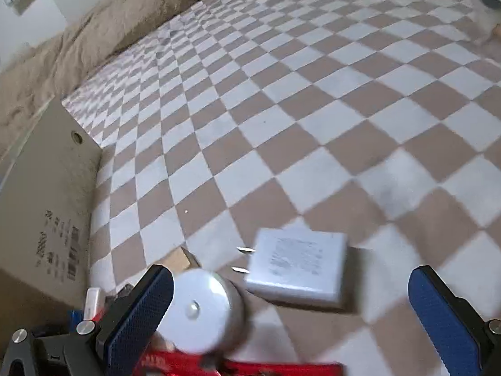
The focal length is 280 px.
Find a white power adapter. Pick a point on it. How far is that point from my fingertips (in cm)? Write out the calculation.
Where the fingertips would meet: pixel (295, 264), depth ≈ 12.9 cm
White power adapter: pixel (293, 265), depth ≈ 12.8 cm
Forward = object depth - fingertip depth = 12.8 - 12.9 = -0.1 cm
Right of the fingertips ≈ -0.1 cm
Down from the fingertips ≈ 0.0 cm
Straight-line distance = sqrt(forward^2 + right^2 + down^2) = sqrt((-0.1)^2 + (-0.1)^2 + 0.0^2) = 0.1 cm
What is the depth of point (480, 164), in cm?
14.4
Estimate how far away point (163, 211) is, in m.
0.211
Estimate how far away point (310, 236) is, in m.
0.134
